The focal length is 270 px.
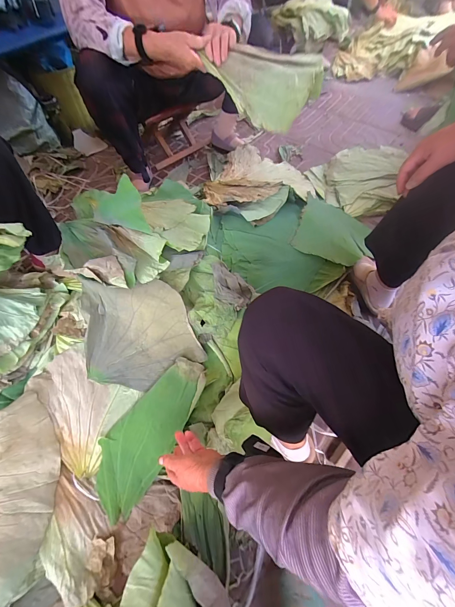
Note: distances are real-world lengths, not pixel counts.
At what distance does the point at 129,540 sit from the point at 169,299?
48.4 centimetres

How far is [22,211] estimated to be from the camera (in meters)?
0.668

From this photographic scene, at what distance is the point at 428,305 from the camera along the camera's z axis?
0.212 metres

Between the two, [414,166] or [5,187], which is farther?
[5,187]

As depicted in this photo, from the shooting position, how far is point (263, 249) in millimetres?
729

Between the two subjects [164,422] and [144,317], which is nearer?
[164,422]

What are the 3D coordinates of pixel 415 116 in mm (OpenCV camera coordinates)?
(832, -824, 1199)

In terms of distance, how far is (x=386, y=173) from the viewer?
1008 millimetres

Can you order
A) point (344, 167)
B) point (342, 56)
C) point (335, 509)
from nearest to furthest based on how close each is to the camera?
point (335, 509)
point (344, 167)
point (342, 56)

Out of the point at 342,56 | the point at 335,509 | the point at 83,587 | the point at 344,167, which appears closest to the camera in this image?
the point at 335,509

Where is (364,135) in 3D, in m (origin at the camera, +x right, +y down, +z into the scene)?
(0.624, -0.764, 1.233)

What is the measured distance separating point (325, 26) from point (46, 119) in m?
1.250

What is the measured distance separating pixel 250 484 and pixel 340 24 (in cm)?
166.8

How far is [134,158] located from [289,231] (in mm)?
623

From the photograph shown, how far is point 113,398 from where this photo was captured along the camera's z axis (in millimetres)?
584

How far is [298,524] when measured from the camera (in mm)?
246

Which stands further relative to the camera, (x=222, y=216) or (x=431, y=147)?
(x=222, y=216)

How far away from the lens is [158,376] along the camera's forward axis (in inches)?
24.32

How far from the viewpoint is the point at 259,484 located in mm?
314

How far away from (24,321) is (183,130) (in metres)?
1.055

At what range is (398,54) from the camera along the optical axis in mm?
1451

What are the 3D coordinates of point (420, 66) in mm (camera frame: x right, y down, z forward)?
(1002, -1231, 1410)

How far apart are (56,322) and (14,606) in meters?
0.517
